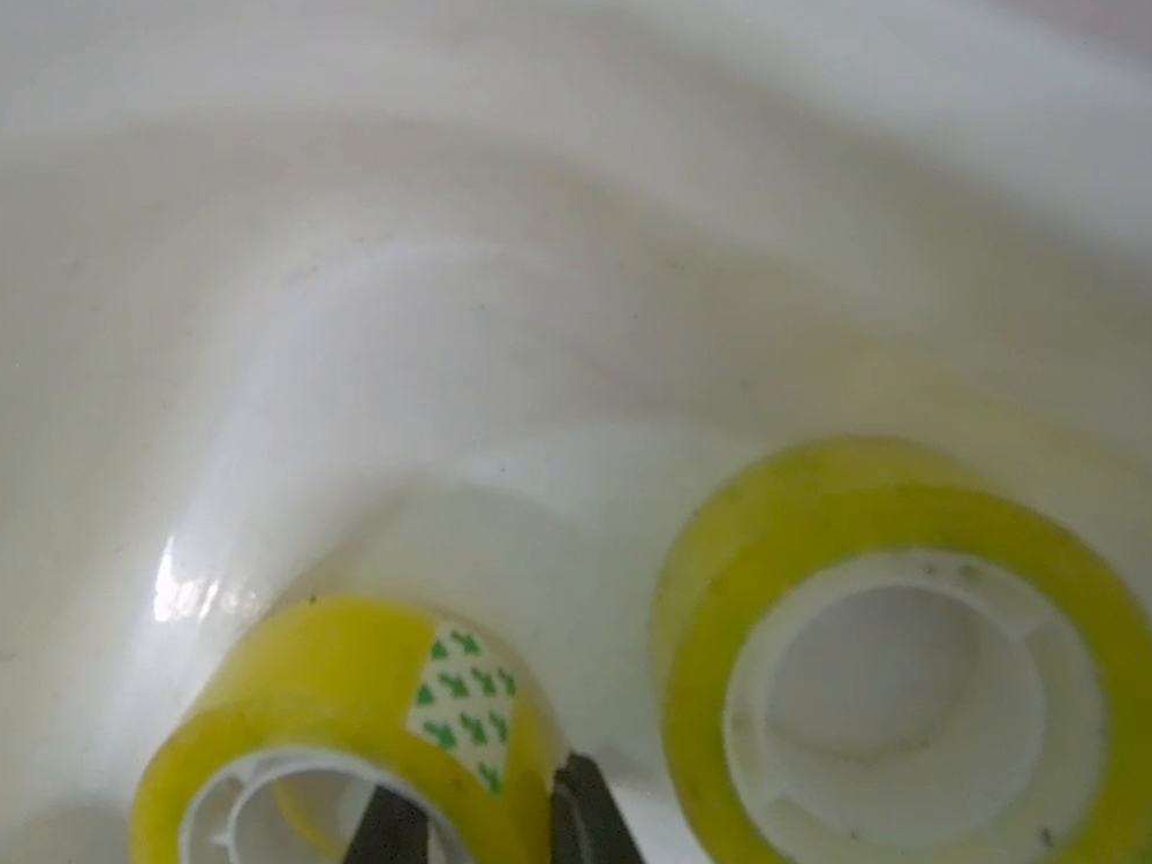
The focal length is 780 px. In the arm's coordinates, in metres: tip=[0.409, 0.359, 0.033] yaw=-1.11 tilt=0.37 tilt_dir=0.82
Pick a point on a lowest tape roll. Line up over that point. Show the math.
Lowest tape roll: at (917, 713)
Spot straight below the gripper: (483, 805)
Error right in the image ~ 0.053 m
Error up in the image ~ 0.010 m
Image right, in the arm's axes = (cos(yaw), sin(yaw)) = (cos(-1.11), sin(-1.11)) = (0.445, -0.896)
Image up, in the arm's axes = (-sin(yaw), cos(yaw)) = (0.896, 0.445)
Move = error right * image right + error up * image up = 0.053 * (0.445, -0.896) + 0.010 * (0.896, 0.445) = (0.033, -0.043) m
New position = tip + move = (0.409, 0.359) + (0.033, -0.043) = (0.442, 0.316) m
Length of the move = sqrt(0.033**2 + (-0.043)**2) = 0.054 m
Lined up before the move (within 0.02 m)? 0.054 >= 0.02, so no
